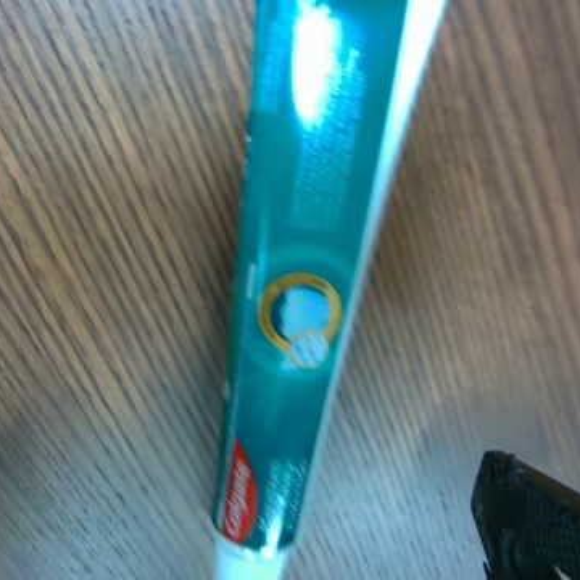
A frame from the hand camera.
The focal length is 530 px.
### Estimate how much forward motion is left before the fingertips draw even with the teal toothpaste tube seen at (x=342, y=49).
Close to 20 mm.

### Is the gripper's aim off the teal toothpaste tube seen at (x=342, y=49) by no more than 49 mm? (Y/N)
N

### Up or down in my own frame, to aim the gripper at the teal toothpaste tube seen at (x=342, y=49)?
Shift up.

